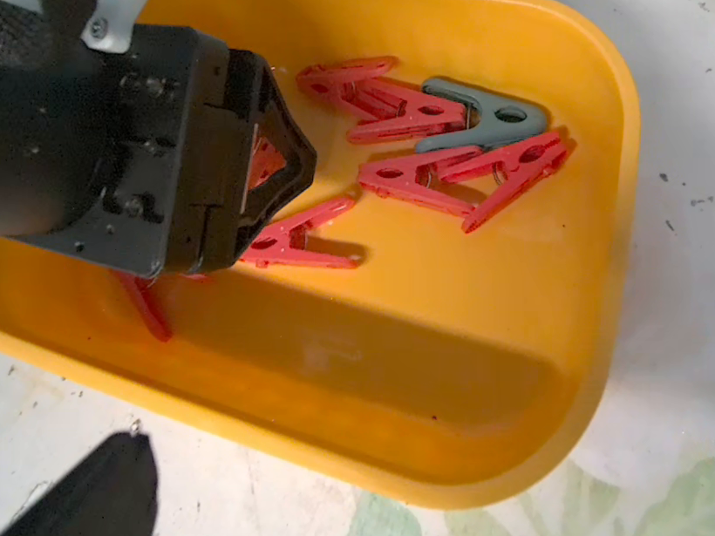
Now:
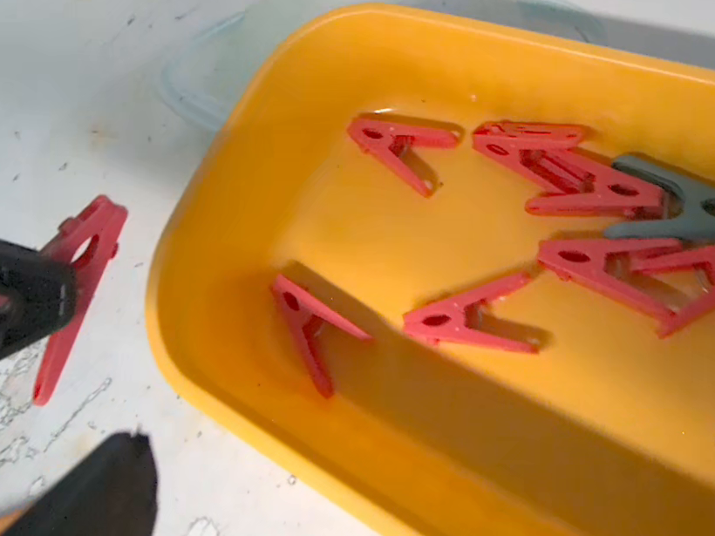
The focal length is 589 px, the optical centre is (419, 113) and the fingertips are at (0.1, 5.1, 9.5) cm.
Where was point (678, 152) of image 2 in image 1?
[475, 71]
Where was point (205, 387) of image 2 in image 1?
[49, 348]
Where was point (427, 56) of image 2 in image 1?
[244, 3]
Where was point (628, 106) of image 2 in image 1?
[431, 33]
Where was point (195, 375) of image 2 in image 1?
[38, 340]
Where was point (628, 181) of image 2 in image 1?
[434, 102]
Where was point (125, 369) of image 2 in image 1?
out of view
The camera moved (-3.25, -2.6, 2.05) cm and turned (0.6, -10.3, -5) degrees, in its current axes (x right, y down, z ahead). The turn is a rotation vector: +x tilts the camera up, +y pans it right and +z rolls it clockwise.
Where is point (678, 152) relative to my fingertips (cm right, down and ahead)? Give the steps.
In image 1: (475, 71)
Lens distortion: small
With the camera's turn undone = (475, 71) rotated by (-0.6, 10.3, 5) degrees = (588, 86)
Parallax in x = 588 − 678 = -90 px
Pixels from centre = 588 − 419 = 169 px
Depth = (focal length × move right − pixels from centre × move ahead) / parallax = (589 × (-3.25) − 169 × 2.05) / (-90) = (-1914.25 − 346.45) / (-90) = -2260.7 / (-90) = 25.1 cm
Right of the camera ≈ 11.0 cm
Down from the camera ≈ 1.5 cm
Offset = (right, down, depth) − fingertips = (11.0, 1.5, 25.1) − (0.1, 5.1, 9.5) = (10.9, -3.6, 15.6) cm
Is that point where the fingertips would close? no
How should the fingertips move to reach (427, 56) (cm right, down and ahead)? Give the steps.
In image 1: (244, 3)
Lens distortion: small
With the camera's turn undone = (244, 3) rotated by (-0.6, 10.3, 5) degrees = (364, 3)
Parallax in x = 364 − 427 = -63 px
Pixels from centre = 364 − 419 = -55 px
Depth = (focal length × move right − pixels from centre × move ahead) / parallax = (589 × (-3.25) − (-55) × 2.05) / (-63) = (-1914.25 − (-112.75)) / (-63) = -1801.5 / (-63) = 28.6 cm
Right of the camera ≈ 0.4 cm
Down from the camera ≈ -2.6 cm
Offset = (right, down, depth) − fingertips = (0.4, -2.6, 28.6) − (0.1, 5.1, 9.5) = (0.3, -7.7, 19.1) cm
Is that point where the fingertips would close? no
